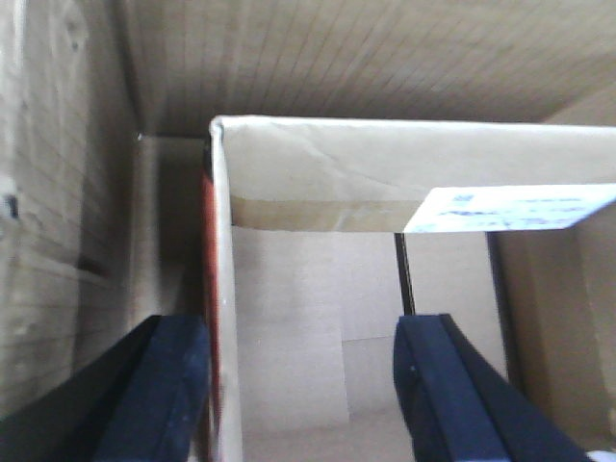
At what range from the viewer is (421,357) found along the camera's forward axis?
0.090 meters

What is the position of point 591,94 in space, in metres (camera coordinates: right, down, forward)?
(0.158, -0.062, 0.256)

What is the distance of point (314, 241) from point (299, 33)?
0.482 feet

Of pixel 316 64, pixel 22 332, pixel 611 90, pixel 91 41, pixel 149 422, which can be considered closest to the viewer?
pixel 149 422

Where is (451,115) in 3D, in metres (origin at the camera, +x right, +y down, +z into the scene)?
(0.088, -0.054, 0.272)

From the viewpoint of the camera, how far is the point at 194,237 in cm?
27.1

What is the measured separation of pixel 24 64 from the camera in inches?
3.74

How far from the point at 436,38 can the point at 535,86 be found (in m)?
0.087

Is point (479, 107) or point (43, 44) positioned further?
point (479, 107)

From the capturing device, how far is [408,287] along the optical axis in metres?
0.304

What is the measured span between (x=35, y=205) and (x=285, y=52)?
113 mm

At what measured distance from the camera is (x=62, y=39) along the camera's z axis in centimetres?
11.5

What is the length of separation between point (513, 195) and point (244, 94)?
0.132 m

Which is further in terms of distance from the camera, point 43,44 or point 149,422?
point 43,44

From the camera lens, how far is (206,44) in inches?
6.98

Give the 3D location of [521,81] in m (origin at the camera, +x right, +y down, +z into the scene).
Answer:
(0.110, -0.063, 0.234)

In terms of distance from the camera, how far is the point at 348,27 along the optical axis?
0.173 metres

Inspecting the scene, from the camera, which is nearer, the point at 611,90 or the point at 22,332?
the point at 22,332

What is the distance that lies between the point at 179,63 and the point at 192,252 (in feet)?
0.371

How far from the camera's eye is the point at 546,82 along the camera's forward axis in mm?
238

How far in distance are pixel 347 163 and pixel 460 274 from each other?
17.7 centimetres

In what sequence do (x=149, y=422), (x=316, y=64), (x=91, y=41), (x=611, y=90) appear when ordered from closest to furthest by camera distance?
1. (x=149, y=422)
2. (x=91, y=41)
3. (x=316, y=64)
4. (x=611, y=90)

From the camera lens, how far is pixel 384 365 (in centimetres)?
28.9
